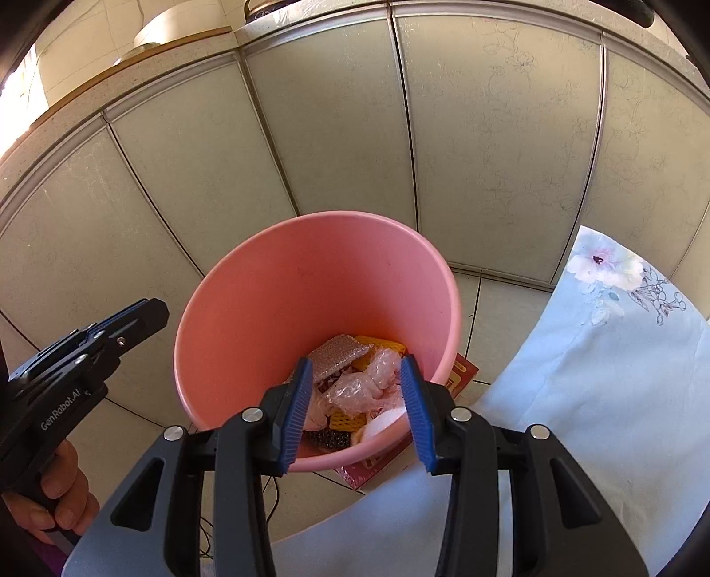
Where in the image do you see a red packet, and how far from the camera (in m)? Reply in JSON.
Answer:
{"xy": [461, 373], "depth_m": 0.365}

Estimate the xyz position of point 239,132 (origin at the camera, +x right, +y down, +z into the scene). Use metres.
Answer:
(-0.281, -0.386, 0.533)

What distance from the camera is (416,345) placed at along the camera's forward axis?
0.288 meters

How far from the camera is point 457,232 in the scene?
0.649 meters

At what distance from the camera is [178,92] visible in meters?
0.348

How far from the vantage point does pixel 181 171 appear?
1.418ft

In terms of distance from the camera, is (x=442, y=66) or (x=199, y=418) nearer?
(x=199, y=418)

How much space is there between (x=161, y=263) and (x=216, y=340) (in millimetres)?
351

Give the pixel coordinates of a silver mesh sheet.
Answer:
(339, 357)

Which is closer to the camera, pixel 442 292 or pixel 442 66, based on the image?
pixel 442 292

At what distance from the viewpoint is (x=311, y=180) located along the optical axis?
69.9 centimetres

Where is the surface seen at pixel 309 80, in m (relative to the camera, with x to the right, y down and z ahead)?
(-0.101, -0.467, 0.460)

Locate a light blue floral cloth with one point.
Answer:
(598, 355)

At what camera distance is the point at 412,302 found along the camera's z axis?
25.6 cm

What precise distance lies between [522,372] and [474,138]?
0.484m

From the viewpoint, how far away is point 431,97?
41.1 cm

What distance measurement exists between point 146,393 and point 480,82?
91.6 cm

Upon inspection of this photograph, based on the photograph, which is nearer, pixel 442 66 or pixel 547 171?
pixel 442 66

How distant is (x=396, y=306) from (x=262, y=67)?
62.8 centimetres

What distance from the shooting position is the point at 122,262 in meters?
0.363
